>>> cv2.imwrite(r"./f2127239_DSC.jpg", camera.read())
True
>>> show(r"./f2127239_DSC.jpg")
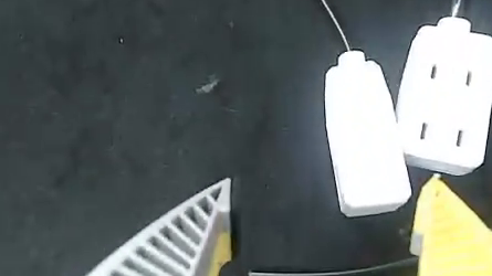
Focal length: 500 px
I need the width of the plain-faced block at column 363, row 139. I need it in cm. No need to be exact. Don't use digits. Two centimetres
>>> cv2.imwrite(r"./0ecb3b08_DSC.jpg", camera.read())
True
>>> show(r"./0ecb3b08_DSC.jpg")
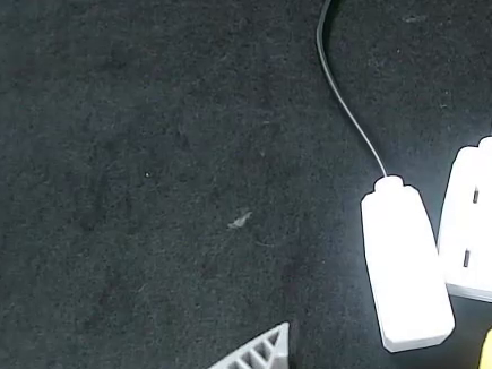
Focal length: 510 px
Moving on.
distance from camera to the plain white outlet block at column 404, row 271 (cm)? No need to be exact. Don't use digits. Fifteen centimetres
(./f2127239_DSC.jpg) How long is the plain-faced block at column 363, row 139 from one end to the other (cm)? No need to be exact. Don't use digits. Five centimetres
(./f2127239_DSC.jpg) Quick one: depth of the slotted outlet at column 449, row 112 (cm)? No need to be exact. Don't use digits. Sixteen centimetres
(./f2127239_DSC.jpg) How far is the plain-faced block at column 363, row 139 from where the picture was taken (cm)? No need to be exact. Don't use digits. Fifteen centimetres
